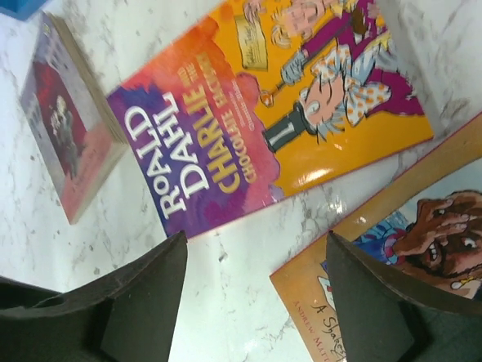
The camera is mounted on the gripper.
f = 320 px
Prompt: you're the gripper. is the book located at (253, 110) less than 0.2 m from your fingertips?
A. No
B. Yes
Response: B.

